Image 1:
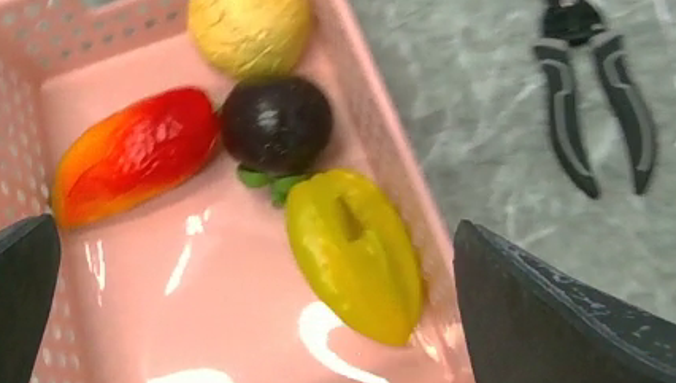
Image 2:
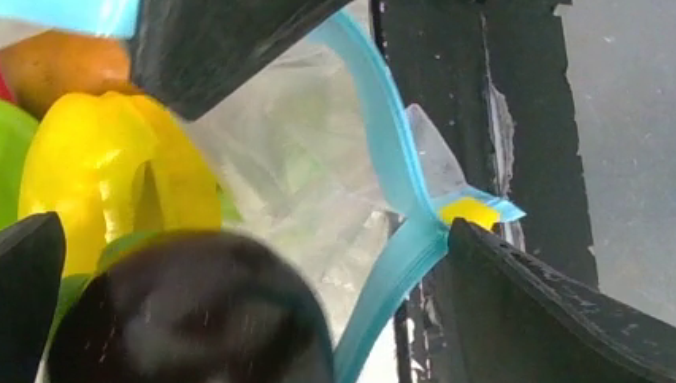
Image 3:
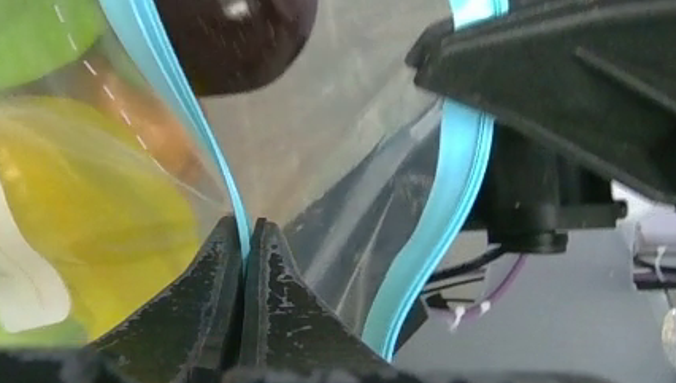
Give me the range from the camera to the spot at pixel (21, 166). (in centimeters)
18.6
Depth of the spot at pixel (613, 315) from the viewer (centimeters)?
71.9
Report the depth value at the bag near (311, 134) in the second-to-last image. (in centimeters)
37.9
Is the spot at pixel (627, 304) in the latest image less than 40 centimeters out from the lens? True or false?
False.
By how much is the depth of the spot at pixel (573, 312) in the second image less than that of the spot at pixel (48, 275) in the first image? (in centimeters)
4.2
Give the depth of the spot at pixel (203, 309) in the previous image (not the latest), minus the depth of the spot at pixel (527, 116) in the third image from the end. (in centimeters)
-29.6
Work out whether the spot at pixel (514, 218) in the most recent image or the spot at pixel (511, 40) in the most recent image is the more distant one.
spot at pixel (514, 218) in the most recent image
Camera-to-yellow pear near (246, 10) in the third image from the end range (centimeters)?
37.1
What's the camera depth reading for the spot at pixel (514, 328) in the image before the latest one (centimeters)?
11.1
